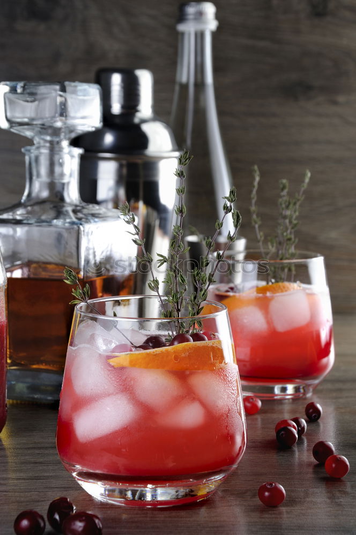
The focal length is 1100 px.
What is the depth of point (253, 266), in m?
0.728
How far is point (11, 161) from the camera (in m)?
1.050
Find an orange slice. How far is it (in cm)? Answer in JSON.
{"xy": [175, 357], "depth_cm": 54.7}
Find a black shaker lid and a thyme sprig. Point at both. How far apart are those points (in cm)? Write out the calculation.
Black shaker lid: at (128, 117), depth: about 83.9 cm
Thyme sprig: at (178, 253), depth: about 59.8 cm
Difference across the image: about 11.3 cm
Depth difference = 83.9 - 59.8 = 24.1 cm
Total distance = sqrt(difference across the image^2 + depth difference^2) = sqrt(11.3^2 + 24.1^2) = 26.6 cm
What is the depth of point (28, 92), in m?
0.728
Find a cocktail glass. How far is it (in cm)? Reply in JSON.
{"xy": [148, 403], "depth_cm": 54.3}
